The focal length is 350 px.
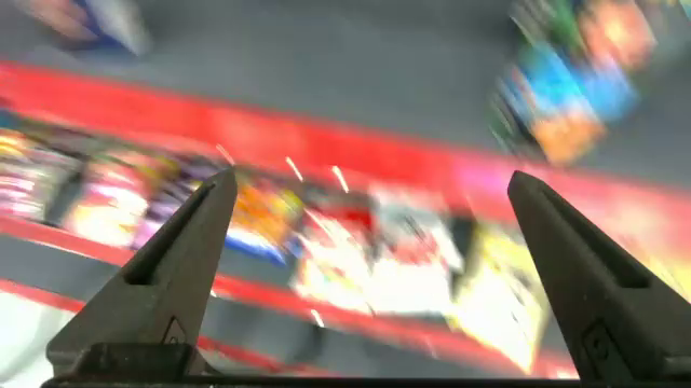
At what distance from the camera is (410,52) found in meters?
0.318

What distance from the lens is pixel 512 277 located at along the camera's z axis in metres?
0.634

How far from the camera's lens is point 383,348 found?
938mm

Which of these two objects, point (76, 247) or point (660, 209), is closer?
point (660, 209)

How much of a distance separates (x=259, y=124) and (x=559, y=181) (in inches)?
8.71

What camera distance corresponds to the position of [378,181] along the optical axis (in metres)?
0.272

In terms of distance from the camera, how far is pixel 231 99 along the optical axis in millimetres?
267

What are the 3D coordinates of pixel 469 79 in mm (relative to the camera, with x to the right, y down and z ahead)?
(105, -97, 301)

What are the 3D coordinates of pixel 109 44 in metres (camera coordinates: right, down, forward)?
(-0.193, -0.122, 0.291)

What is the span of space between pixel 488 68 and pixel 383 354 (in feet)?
2.698

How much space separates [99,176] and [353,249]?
508 mm

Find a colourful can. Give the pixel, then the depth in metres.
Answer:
(561, 97), 0.216 metres

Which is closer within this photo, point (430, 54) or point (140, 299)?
point (140, 299)

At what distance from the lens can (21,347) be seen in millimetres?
943

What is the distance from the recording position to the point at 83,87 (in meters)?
0.273

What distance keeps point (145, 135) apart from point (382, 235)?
438 millimetres

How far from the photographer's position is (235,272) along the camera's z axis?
623 millimetres

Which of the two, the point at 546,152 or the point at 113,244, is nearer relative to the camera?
the point at 546,152
